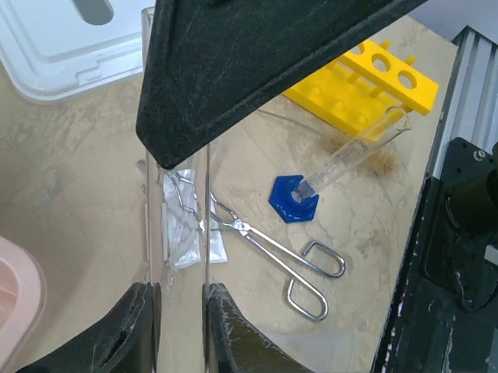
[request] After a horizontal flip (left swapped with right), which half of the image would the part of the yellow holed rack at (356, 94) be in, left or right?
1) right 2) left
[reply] 2
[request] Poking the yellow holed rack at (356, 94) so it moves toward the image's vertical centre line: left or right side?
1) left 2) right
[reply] 2
